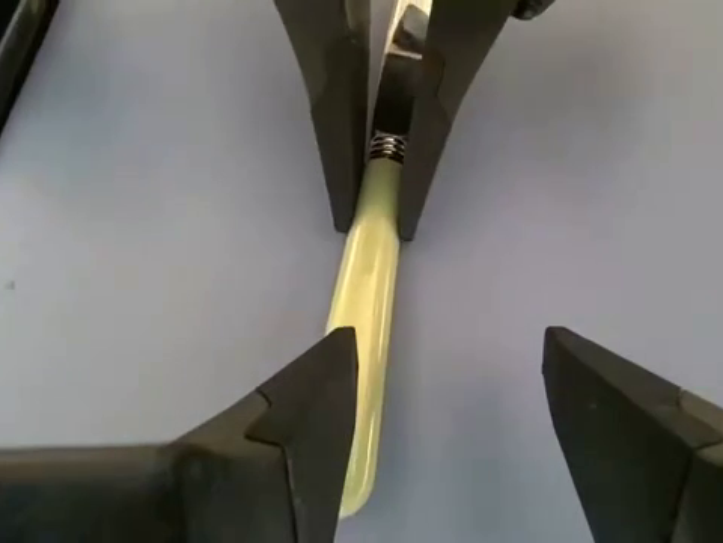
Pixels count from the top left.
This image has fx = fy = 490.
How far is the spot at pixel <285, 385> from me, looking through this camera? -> roughly 0.077m
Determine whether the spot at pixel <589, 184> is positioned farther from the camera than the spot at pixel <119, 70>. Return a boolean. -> false
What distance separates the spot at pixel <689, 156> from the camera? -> roughly 0.148m
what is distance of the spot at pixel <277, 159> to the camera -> roughly 0.158m
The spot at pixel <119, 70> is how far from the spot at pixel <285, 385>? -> roughly 0.149m
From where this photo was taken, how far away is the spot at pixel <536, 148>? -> roughly 0.153m
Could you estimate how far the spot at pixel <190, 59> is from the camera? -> roughly 0.174m
